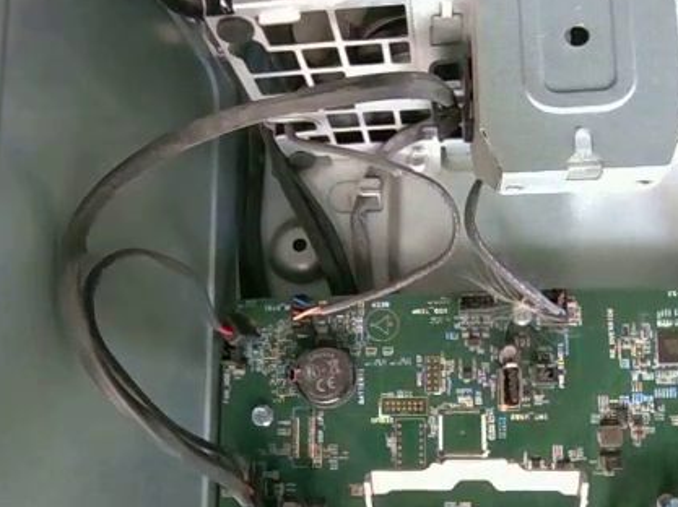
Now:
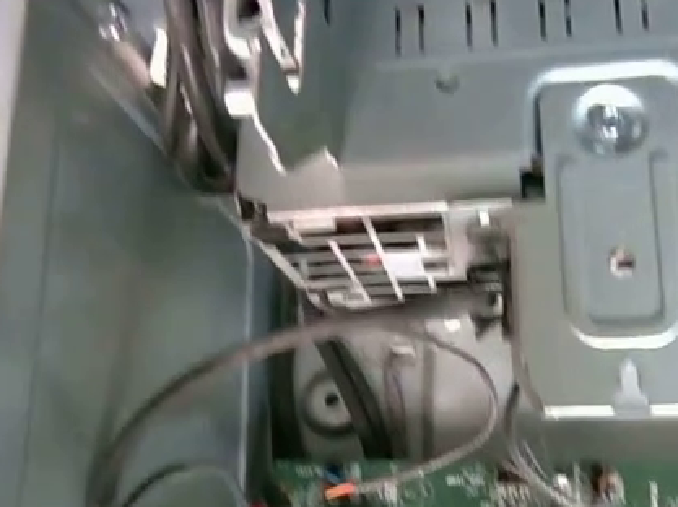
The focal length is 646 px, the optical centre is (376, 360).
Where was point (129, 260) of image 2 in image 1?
[94, 41]
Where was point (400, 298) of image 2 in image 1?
[366, 138]
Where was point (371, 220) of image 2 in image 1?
[336, 16]
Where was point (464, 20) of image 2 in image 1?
out of view
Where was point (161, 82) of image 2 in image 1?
out of view
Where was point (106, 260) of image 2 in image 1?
[71, 28]
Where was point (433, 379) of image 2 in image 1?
[398, 223]
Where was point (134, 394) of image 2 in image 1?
[102, 173]
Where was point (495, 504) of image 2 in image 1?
[458, 331]
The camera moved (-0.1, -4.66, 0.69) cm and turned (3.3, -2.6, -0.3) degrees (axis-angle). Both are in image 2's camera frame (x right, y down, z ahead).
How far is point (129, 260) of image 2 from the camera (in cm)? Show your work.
Same point in image 1: (94, 41)
Lens distortion: small
Corrected for the turn = (94, 41) rotated by (-3.3, 2.6, 0.3) degrees = (136, 90)
Shift in y = 90 − 260 = -170 px
Pixels from centre = 90 − 360 = -270 px
Depth = (focal length × move down − pixels from centre × move ahead) / shift = (646 × (-4.66) − (-270) × 0.69) / (-170) = (-3010.36 − (-186.3)) / (-170) = -2824.06 / (-170) = 16.6 cm
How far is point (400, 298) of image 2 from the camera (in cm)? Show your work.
Same point in image 1: (366, 138)
Lens distortion: small
Corrected for the turn = (366, 138) rotated by (-3.3, 2.6, 0.3) degrees = (396, 179)
Shift in y = 179 − 298 = -119 px
Pixels from centre = 179 − 360 = -181 px
Depth = (focal length × move down − pixels from centre × move ahead) / shift = (646 × (-4.66) − (-181) × 0.69) / (-119) = (-3010.36 − (-124.89)) / (-119) = -2885.47 / (-119) = 24.2 cm
